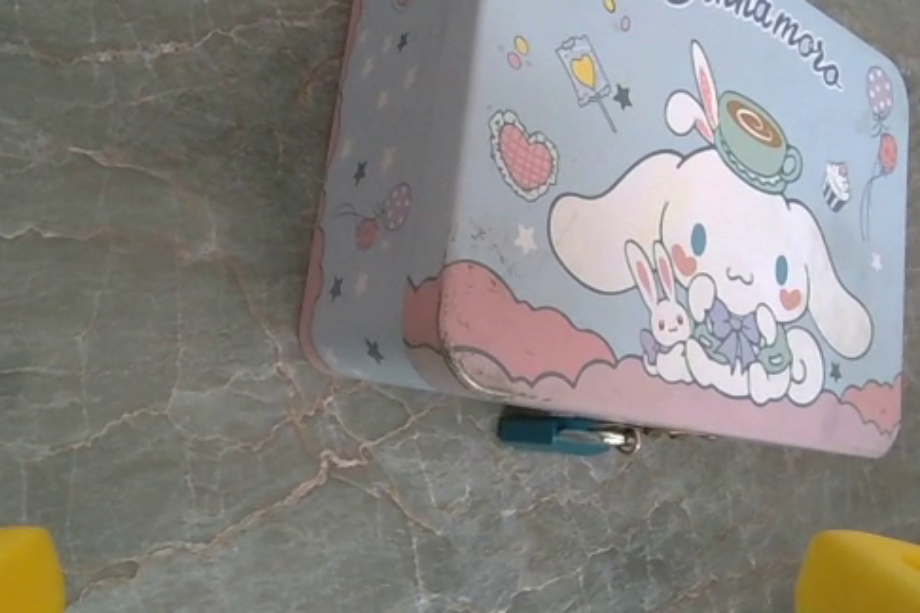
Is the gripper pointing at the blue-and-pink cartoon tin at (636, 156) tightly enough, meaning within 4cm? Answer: No
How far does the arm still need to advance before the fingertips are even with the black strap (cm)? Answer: Not found
